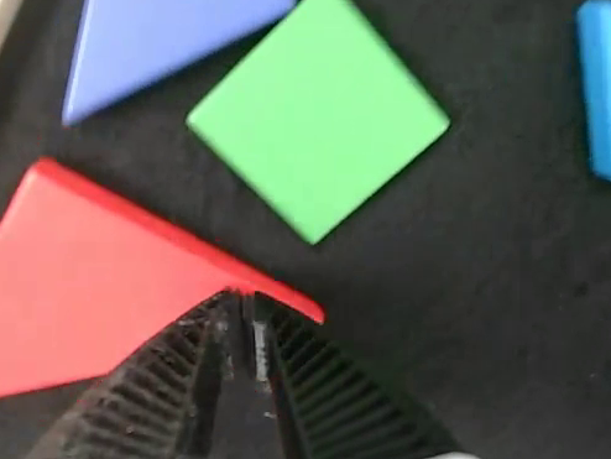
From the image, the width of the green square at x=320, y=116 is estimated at 3.4 centimeters.
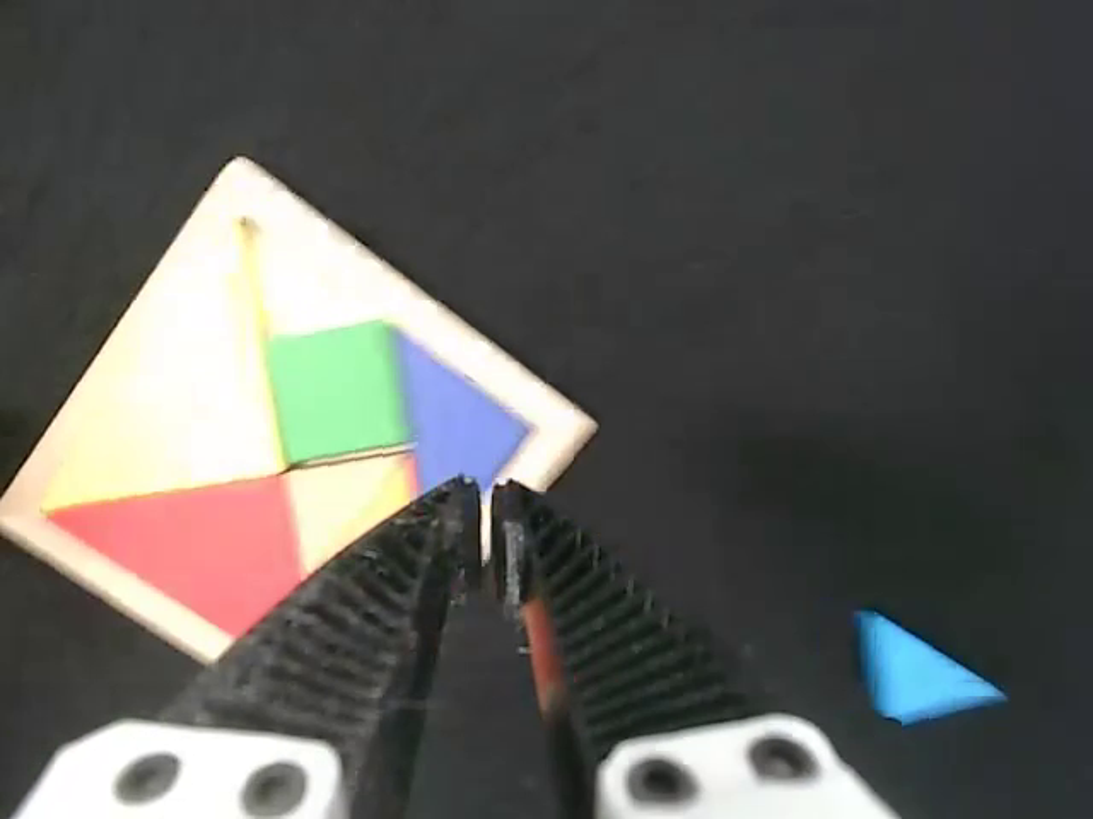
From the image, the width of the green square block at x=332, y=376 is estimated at 3.6 centimeters.
